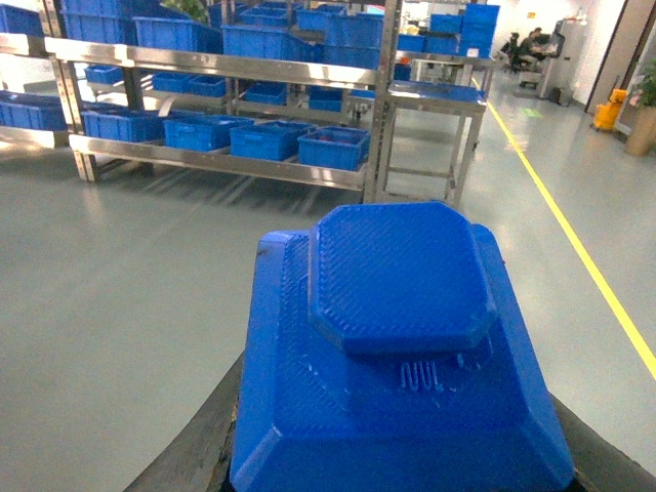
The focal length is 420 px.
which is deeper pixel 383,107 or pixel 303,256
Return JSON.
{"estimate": "pixel 383,107"}
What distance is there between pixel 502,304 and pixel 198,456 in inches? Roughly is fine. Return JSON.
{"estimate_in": 2}
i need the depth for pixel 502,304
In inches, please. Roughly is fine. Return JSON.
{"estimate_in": 3}
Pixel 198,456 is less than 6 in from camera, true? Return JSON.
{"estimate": true}
